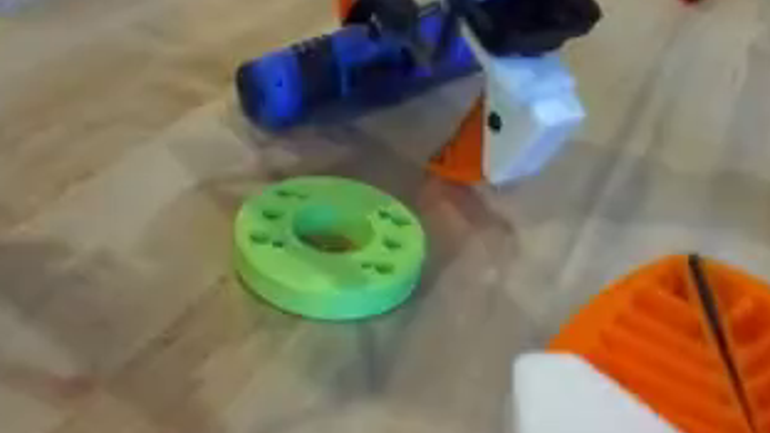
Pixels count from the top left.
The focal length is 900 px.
> Can I get the width of the green disc near column 328, row 236?
85mm.
> How far off is the green disc near column 328, row 236 from whoever took this picture?
435mm.
